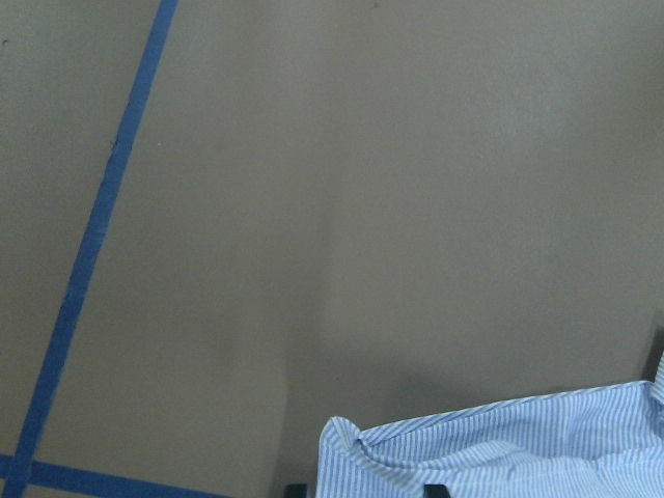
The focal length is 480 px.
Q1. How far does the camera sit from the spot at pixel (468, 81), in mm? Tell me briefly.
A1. From the viewpoint of this photo, the spot at pixel (468, 81) is 280mm away.

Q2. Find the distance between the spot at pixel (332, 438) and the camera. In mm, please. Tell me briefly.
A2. From the lens, the spot at pixel (332, 438) is about 204mm away.

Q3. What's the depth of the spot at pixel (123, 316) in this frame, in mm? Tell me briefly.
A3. The spot at pixel (123, 316) appears at a camera distance of 232mm.

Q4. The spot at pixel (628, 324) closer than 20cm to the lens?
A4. No.

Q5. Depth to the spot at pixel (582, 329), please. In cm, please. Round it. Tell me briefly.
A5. Relative to the camera, the spot at pixel (582, 329) sits at a depth of 25cm.

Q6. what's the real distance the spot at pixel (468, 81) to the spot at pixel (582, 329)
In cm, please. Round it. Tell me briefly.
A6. As the crow flies, the spot at pixel (468, 81) to the spot at pixel (582, 329) is 15cm.

